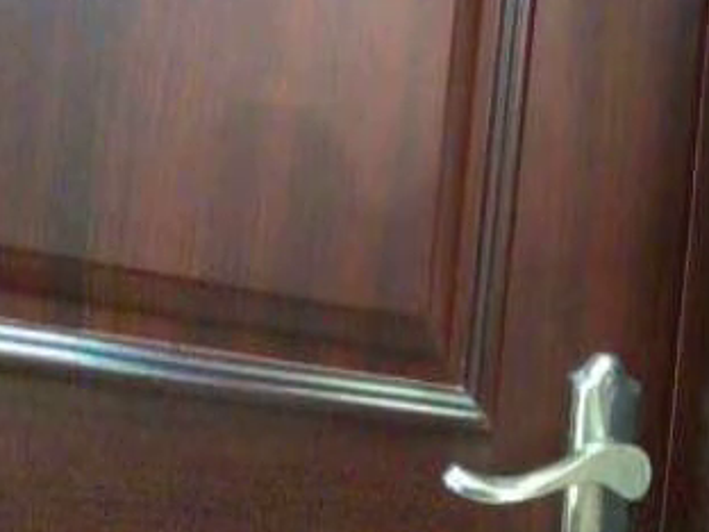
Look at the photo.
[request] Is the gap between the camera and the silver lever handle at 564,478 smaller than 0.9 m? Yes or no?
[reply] Yes
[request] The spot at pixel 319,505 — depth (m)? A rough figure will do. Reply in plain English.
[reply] The z-distance from the camera to the spot at pixel 319,505 is 0.43 m.
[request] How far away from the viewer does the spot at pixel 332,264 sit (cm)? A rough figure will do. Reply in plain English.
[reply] From the lens, the spot at pixel 332,264 is about 44 cm away.
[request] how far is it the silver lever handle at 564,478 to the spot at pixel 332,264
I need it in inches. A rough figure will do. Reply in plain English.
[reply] In the real scene, the silver lever handle at 564,478 and the spot at pixel 332,264 are separated by 6 in, point to point.
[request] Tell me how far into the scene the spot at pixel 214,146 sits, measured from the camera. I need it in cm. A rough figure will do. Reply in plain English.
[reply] Along the camera's viewing axis, the spot at pixel 214,146 is 44 cm out.
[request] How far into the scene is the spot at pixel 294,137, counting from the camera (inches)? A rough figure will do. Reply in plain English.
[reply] Looking through the camera, the spot at pixel 294,137 is about 17 in away.
